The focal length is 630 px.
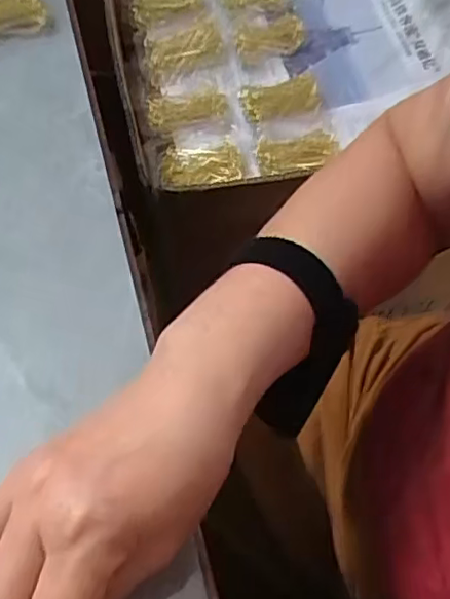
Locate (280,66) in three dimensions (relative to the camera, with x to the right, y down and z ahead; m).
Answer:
(0.055, -0.229, 0.612)

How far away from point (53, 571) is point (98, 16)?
73.3 centimetres

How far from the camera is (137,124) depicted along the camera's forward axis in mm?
567

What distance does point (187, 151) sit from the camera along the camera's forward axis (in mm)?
555

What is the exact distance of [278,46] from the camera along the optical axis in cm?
62.0

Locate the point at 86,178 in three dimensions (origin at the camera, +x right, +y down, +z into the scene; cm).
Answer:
(-8.8, -7.7, 40.1)

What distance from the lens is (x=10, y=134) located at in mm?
426

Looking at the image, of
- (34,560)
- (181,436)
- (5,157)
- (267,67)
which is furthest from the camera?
(267,67)

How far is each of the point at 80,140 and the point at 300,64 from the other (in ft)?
0.899

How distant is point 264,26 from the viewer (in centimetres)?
65.2

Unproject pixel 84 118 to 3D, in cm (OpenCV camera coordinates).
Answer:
(-9.5, -12.3, 42.8)

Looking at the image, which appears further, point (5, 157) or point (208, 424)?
point (5, 157)

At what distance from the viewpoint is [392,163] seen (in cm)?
34.0

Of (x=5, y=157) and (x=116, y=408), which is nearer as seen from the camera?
(x=116, y=408)

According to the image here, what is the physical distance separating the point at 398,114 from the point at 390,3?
0.341 metres

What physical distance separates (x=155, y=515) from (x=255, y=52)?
501mm

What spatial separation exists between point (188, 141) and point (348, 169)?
25.4 cm

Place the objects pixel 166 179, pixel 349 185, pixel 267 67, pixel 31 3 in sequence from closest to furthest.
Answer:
1. pixel 349 185
2. pixel 31 3
3. pixel 166 179
4. pixel 267 67

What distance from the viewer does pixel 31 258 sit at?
36.3cm

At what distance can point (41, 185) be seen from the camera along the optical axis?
0.395m

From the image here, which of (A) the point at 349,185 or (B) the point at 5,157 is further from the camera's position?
(B) the point at 5,157

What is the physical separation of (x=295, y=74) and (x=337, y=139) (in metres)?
0.091

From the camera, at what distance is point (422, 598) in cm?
35.1
